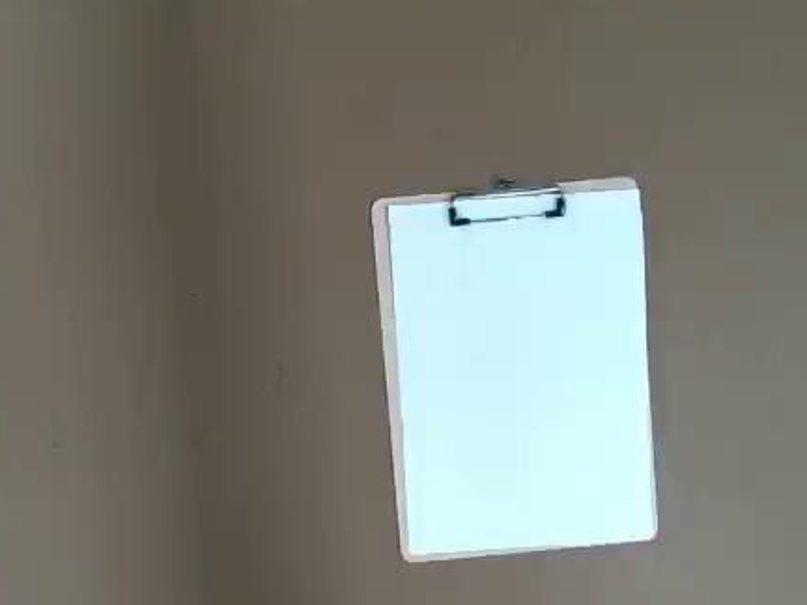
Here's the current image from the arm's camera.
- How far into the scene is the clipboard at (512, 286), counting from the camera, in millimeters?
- around 611 millimeters
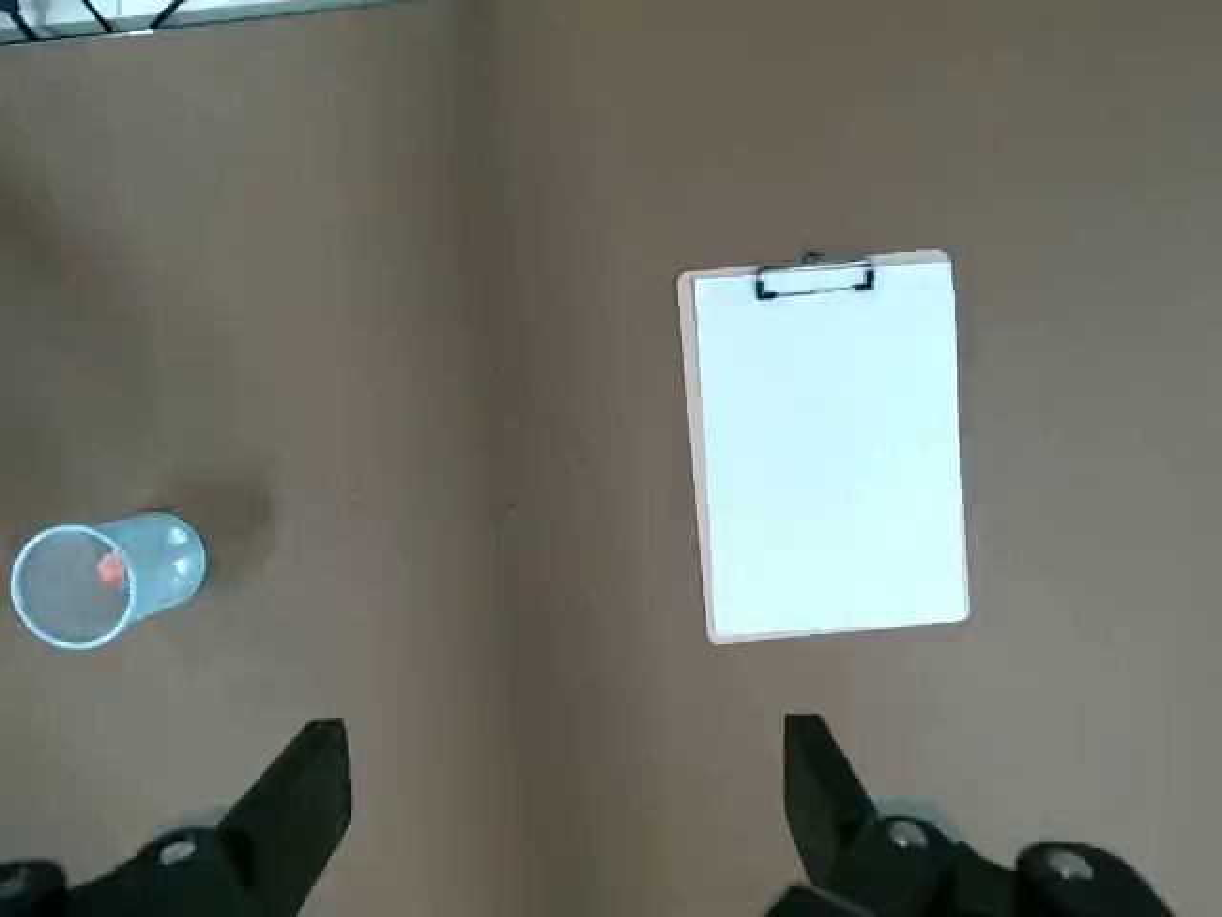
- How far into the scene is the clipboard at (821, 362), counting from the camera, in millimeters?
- around 611 millimeters
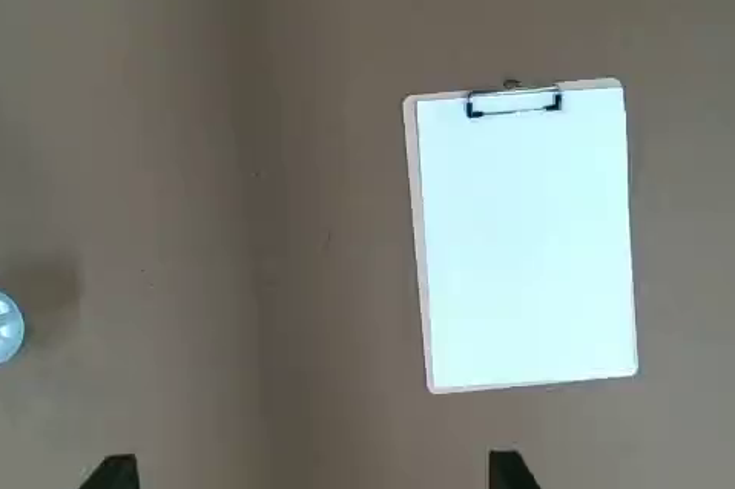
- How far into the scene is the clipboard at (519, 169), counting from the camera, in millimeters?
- around 611 millimeters
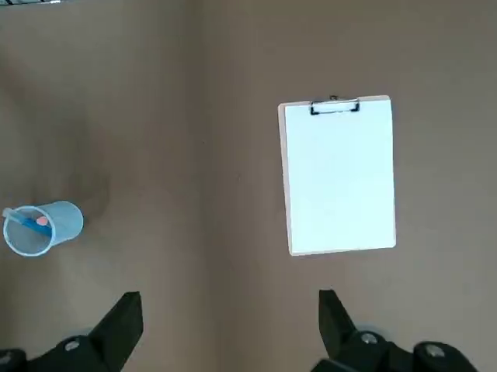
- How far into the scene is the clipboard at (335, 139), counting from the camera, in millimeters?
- around 603 millimeters
